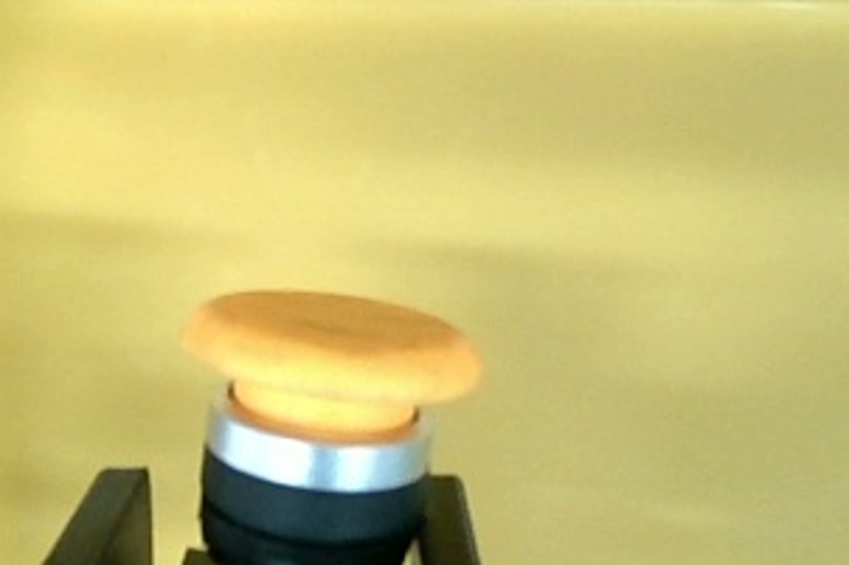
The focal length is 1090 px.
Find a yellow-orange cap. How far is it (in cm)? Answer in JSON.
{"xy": [327, 366], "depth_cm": 13.3}
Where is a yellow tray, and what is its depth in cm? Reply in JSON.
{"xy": [819, 192], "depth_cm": 21.6}
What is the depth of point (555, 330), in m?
0.219
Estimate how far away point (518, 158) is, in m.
0.211
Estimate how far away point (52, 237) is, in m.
0.209
